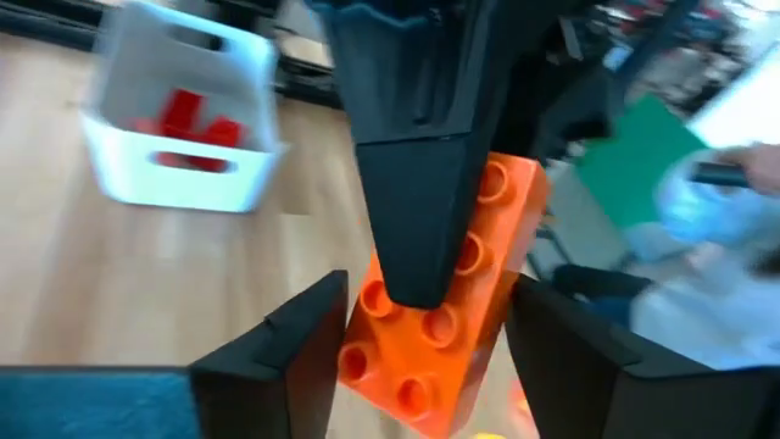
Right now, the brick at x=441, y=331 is 2.3 centimetres from the gripper tips.
